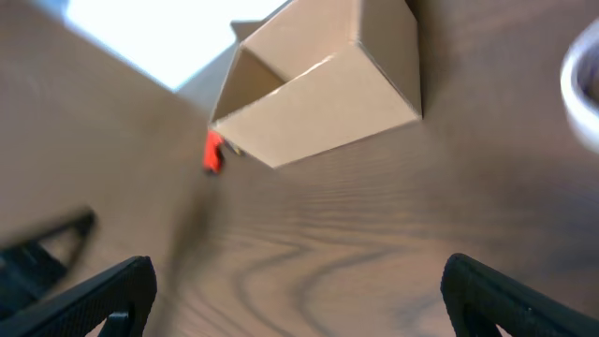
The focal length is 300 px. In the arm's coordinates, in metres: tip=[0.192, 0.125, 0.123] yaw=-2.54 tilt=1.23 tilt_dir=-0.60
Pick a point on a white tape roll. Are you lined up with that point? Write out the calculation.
White tape roll: pixel (581, 61)
Going straight down, the gripper lands at: (466, 330)
Offset right in the picture ≈ 0.110 m
Offset up in the picture ≈ 0.126 m
Picture right, in the arm's axes = (cos(yaw), sin(yaw)) = (cos(-2.54), sin(-2.54)) = (-0.824, -0.566)
Picture up, in the arm's axes = (-sin(yaw), cos(yaw)) = (0.566, -0.824)
Move = offset right × picture right + offset up × picture up = 0.110 × (-0.824, -0.566) + 0.126 × (0.566, -0.824) = (-0.019, -0.166) m
Goal = tip + move = (0.192, 0.125) + (-0.019, -0.166) = (0.173, -0.041) m
Distance to move = √((-0.019)² + (-0.166)²) = 0.167 m
Lined up (within 0.02 m)? 0.167 ≥ 0.02, so no
